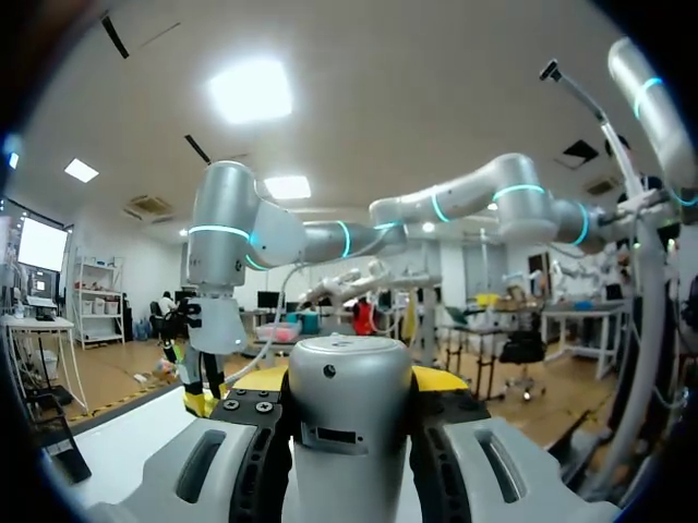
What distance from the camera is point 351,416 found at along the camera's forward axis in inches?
2.82

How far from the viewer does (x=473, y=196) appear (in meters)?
0.449

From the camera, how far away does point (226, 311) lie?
0.937 ft

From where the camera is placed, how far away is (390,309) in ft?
16.201

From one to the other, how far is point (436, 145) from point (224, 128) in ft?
7.462

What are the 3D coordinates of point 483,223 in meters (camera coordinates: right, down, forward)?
(2.707, -0.960, 4.243)

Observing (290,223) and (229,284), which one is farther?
(290,223)

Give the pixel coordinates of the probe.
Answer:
(351, 437)

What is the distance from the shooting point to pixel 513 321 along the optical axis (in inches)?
143.50

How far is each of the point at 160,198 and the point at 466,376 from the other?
5.188 meters

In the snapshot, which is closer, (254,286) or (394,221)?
(394,221)

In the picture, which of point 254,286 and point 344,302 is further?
point 254,286

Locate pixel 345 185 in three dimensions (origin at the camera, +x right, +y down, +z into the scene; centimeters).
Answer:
(-13.3, -122.0, 320.8)

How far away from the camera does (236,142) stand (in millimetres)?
1971

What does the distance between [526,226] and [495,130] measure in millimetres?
2296

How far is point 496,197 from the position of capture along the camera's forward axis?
0.402 metres

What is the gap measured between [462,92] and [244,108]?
73.18 inches

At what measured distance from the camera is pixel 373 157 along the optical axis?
99.37 inches
